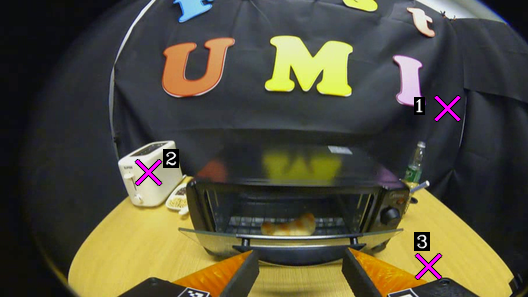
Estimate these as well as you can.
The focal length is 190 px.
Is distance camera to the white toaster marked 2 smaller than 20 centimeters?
No
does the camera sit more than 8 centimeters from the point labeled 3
Yes
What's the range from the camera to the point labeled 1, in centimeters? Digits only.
54.3
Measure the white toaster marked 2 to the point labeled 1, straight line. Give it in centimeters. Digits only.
117.8
